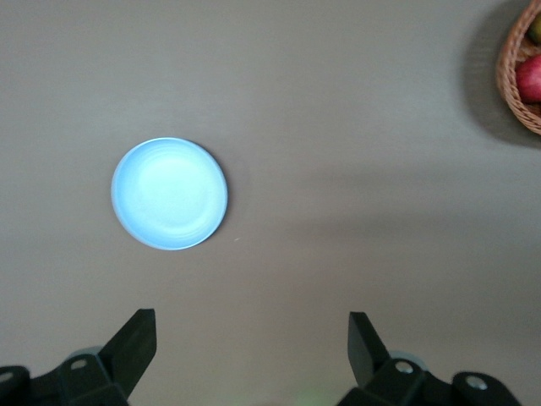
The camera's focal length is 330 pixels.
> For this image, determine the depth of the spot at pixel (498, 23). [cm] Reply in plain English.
The depth is 54.6 centimeters.
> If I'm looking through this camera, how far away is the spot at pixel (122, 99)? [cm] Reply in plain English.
Roughly 56.6 centimeters.
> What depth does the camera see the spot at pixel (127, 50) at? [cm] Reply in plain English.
Roughly 55.1 centimeters from the viewpoint.
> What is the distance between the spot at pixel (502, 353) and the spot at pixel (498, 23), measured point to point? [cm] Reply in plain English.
Estimated: 62.2 centimeters.
